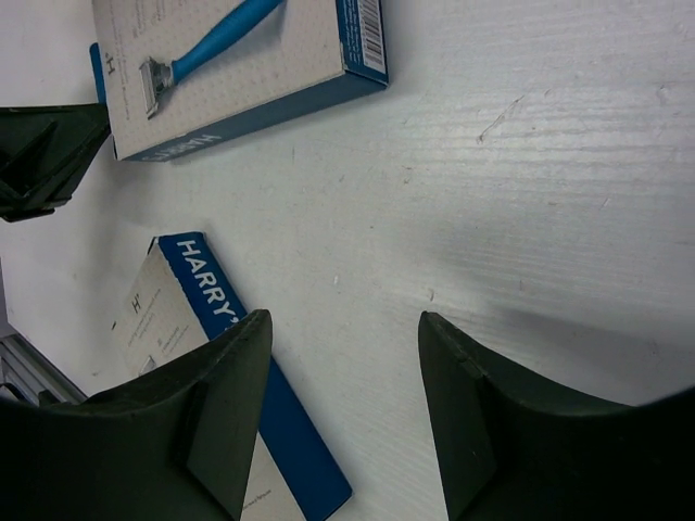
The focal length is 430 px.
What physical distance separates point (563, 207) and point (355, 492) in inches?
7.07

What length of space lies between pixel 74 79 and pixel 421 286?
38.8cm

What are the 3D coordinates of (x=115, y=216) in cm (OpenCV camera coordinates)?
(-20.0, -3.7, 37.0)

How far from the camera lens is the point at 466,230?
17.2 centimetres

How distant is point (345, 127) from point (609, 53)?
0.355 ft

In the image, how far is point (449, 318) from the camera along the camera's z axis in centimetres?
18.2

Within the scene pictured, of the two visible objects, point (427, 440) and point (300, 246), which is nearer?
point (427, 440)

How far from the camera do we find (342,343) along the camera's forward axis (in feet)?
0.729

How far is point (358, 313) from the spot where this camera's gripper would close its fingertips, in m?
0.065

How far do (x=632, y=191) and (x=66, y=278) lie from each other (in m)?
0.517

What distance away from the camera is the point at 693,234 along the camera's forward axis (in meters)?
0.127

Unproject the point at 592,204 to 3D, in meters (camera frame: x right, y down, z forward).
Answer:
(0.083, -0.018, 0.143)

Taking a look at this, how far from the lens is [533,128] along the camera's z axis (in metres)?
0.151

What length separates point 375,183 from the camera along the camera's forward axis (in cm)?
19.7

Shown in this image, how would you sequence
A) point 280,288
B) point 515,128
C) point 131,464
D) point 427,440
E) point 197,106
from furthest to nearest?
point 280,288, point 197,106, point 427,440, point 515,128, point 131,464

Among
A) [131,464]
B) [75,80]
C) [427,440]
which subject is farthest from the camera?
[75,80]

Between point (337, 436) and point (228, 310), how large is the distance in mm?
97

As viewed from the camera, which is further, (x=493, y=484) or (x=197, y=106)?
(x=197, y=106)

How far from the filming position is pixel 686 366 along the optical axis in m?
0.133

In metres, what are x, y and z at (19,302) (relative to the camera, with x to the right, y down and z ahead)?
(-0.460, 0.061, 0.596)

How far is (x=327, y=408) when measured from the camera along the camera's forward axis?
23.5 centimetres

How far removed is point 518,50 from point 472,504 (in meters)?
0.145

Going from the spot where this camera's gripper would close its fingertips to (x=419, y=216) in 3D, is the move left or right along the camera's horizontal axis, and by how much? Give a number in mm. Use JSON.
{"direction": "right", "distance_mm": 35}

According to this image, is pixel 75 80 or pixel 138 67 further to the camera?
pixel 75 80

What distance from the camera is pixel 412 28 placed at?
17.5 cm

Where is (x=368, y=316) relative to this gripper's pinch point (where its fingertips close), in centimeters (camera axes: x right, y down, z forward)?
(1.4, 0.9, 6.0)

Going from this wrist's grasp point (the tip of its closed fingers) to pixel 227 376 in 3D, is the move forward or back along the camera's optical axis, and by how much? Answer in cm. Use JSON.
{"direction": "back", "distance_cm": 5.2}
